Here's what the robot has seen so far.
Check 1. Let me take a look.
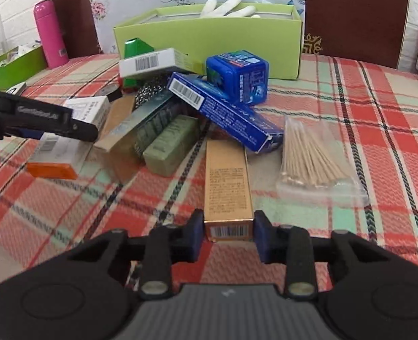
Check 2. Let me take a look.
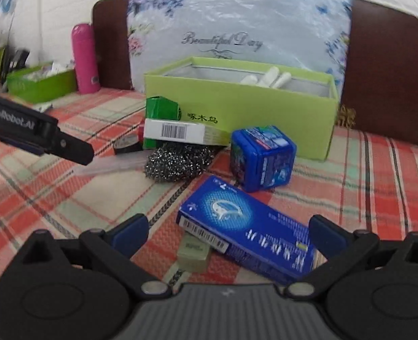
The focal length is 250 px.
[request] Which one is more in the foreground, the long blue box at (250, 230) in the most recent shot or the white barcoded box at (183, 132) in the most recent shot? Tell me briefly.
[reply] The long blue box, I think.
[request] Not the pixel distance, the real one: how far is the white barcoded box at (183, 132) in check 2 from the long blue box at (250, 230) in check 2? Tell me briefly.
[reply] Around 0.114 m, point to point.
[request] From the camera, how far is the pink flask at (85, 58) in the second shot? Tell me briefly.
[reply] Roughly 0.558 m.
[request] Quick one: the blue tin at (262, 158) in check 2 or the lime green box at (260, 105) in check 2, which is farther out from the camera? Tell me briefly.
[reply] The lime green box is more distant.
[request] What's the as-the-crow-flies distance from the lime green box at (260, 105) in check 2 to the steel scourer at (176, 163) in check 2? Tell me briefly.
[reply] About 0.129 m, straight-line.
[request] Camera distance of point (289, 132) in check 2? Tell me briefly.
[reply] 0.309 m, roughly.
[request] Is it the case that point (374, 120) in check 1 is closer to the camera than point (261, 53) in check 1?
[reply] yep
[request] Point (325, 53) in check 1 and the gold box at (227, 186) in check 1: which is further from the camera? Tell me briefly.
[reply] point (325, 53) in check 1
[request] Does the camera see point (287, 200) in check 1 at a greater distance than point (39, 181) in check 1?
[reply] nope
